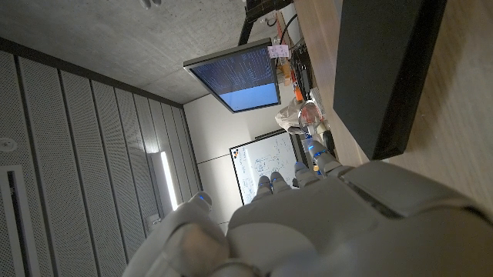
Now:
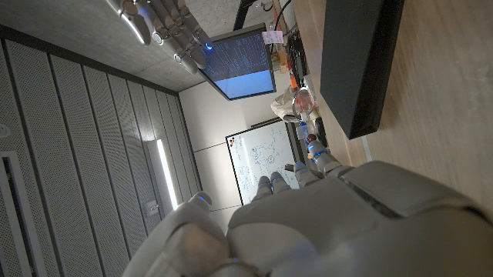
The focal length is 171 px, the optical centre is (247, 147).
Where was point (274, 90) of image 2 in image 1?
[279, 102]
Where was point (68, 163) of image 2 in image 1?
[72, 176]
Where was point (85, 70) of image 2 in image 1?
[94, 84]
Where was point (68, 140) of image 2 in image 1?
[74, 153]
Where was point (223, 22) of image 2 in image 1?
[228, 37]
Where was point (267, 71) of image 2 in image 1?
[272, 85]
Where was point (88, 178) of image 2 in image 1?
[91, 191]
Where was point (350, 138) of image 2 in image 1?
[371, 159]
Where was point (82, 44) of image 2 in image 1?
[92, 60]
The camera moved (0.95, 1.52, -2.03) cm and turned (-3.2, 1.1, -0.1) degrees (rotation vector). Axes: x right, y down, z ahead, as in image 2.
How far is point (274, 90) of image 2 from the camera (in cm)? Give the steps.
Match in image 1: (279, 102)
Lens distortion: small
Without the rotation = (279, 102) rotated by (3.2, -1.1, 0.1) degrees = (276, 92)
Parallax in x = 276 − 274 = 2 px, too small to triangulate
Depth ≈ 122.7 cm
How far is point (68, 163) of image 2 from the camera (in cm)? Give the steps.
Match in image 1: (72, 176)
Lens distortion: small
Without the rotation = (72, 176) rotated by (3.2, -1.1, 0.1) degrees = (67, 166)
Parallax in y = 166 − 163 = 3 px, too small to triangulate
Depth ≈ 113.2 cm
